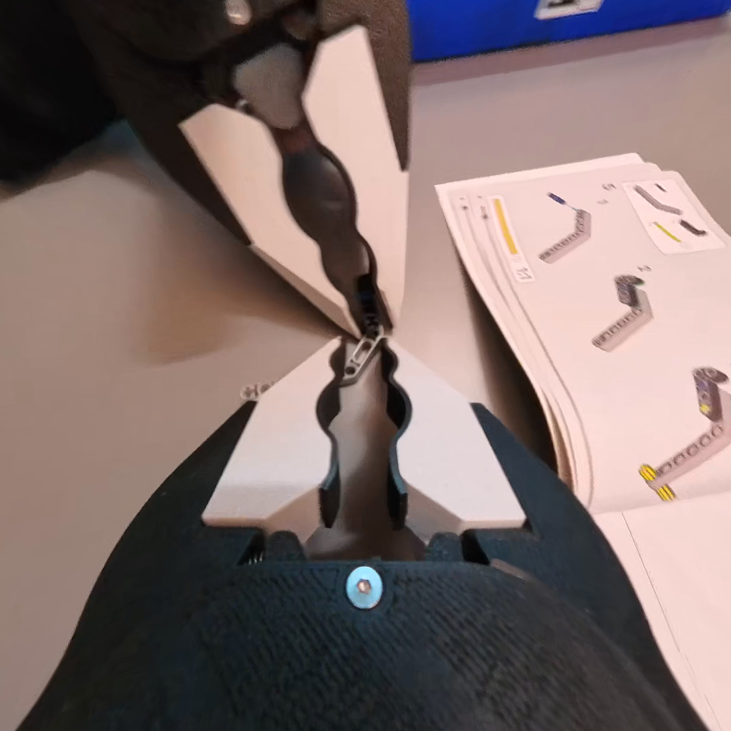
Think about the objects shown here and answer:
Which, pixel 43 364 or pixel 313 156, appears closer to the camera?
pixel 43 364

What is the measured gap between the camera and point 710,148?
7.65 inches

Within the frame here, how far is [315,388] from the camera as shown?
0.326ft

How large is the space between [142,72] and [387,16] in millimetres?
76

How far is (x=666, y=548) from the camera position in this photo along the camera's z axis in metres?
0.13

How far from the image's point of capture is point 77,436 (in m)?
0.15

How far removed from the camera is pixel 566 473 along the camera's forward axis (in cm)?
12.0

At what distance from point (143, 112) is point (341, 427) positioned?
13.3 centimetres

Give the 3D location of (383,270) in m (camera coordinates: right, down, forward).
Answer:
(0.007, -0.040, 0.134)

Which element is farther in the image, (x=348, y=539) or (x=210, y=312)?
(x=210, y=312)

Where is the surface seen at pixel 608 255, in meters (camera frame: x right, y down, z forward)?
(0.126, -0.057, 0.165)

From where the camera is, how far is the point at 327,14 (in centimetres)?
9.4

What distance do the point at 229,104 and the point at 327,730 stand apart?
157 mm

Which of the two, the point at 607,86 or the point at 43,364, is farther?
the point at 607,86

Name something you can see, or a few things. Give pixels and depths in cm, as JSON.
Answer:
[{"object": "black beam", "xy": [366, 302], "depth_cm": 15.4}, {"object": "grey table", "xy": [111, 277], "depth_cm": 17.0}, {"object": "longer grey angled beam", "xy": [360, 359], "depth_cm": 15.6}, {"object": "blue bin", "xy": [516, 26], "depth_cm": 20.7}]

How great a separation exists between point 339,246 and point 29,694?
23.0 cm

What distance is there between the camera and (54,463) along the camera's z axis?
0.467 feet

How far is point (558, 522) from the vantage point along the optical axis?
63 millimetres
